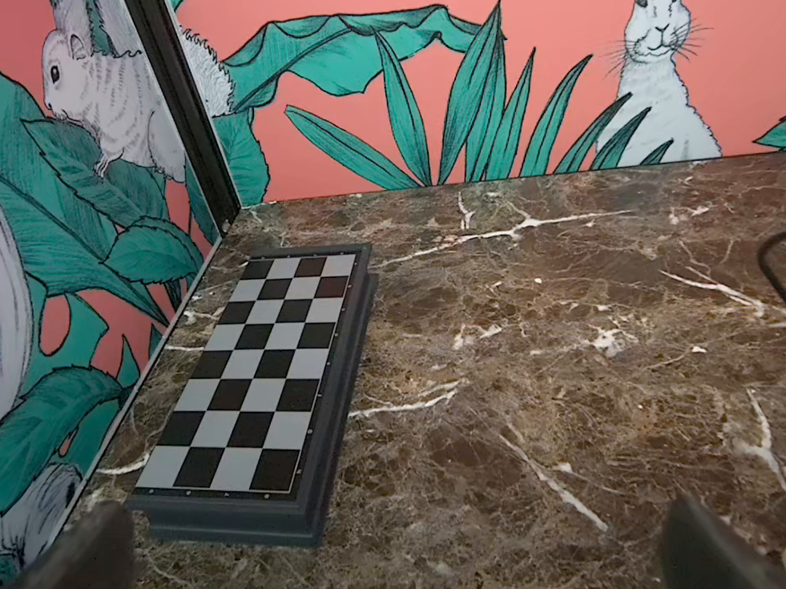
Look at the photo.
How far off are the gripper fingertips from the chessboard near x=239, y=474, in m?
Looks like 0.297 m.
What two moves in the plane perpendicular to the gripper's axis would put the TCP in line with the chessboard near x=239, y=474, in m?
Move 0.097 m to the left and 0.210 m down.
